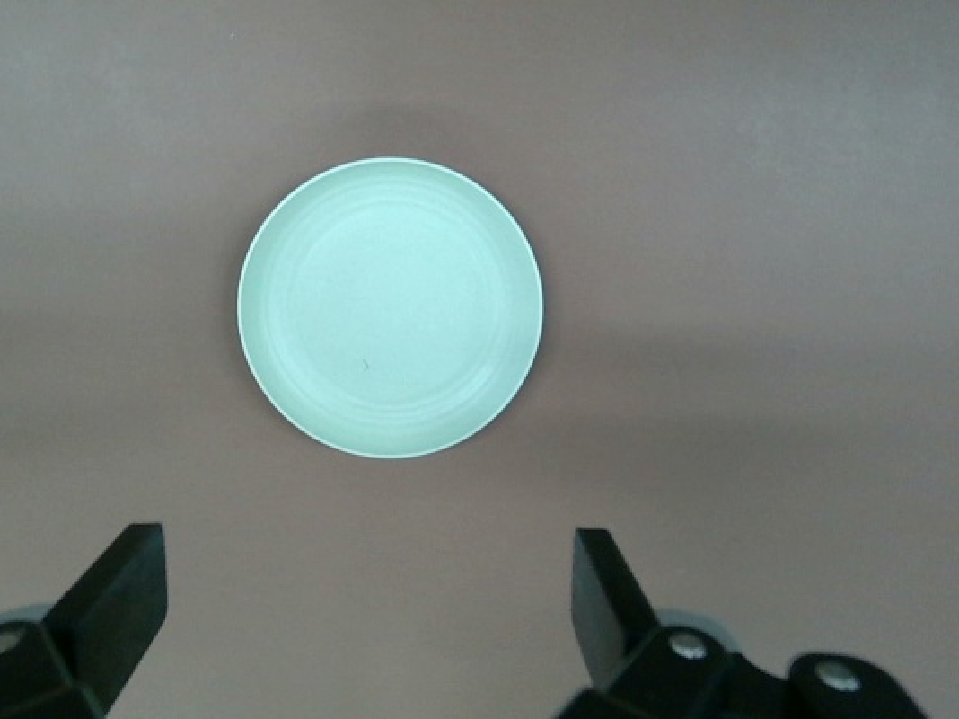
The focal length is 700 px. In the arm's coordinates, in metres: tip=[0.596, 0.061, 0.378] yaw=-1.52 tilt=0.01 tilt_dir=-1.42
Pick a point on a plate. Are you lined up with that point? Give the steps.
Plate: pixel (390, 297)
Spot straight below the gripper: (395, 313)
Gap right in the image: about -0.003 m
Gap up in the image: about 0.012 m
Image right, in the arm's axes = (cos(yaw), sin(yaw)) = (cos(-1.52), sin(-1.52)) = (0.051, -0.999)
Image up, in the arm's axes = (-sin(yaw), cos(yaw)) = (0.999, 0.051)
Move = gap right * image right + gap up * image up = -0.003 * (0.051, -0.999) + 0.012 * (0.999, 0.051) = (0.012, 0.004) m
Target = tip + move = (0.596, 0.061) + (0.012, 0.004) = (0.608, 0.065) m
Length of the move = sqrt(0.012^2 + 0.004^2) = 0.013 m
Lined up (within 0.02 m)? 0.013 < 0.02, so yes
